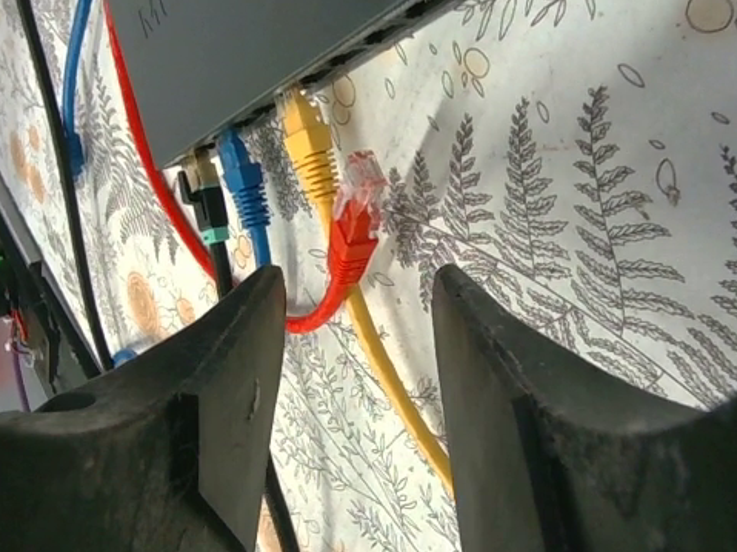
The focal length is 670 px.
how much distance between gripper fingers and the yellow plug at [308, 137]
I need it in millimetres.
59
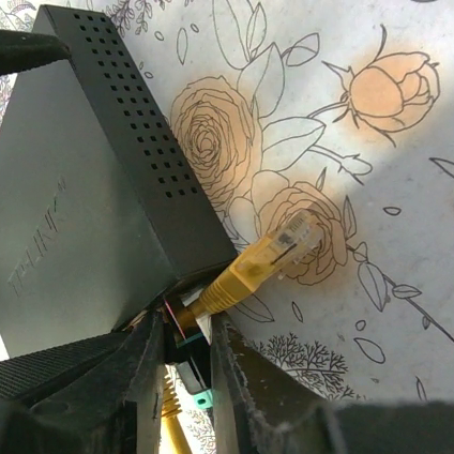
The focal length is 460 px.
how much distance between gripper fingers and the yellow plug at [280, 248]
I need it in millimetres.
49
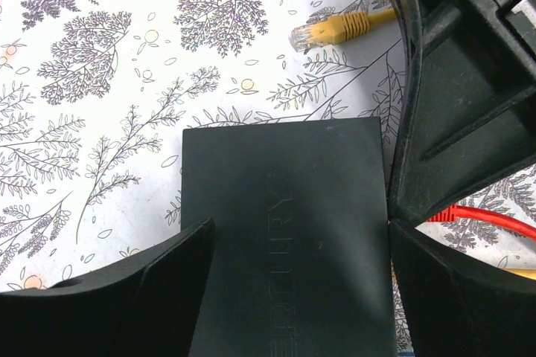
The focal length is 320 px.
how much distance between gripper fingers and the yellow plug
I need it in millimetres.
113
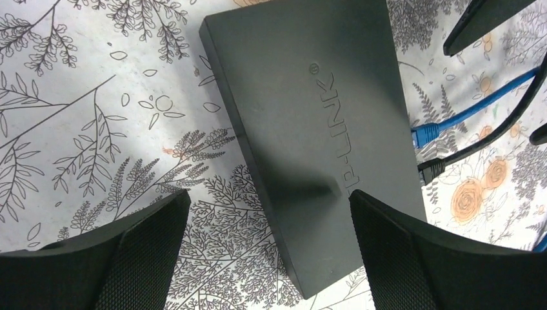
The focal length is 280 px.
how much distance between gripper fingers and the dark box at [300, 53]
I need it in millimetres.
73
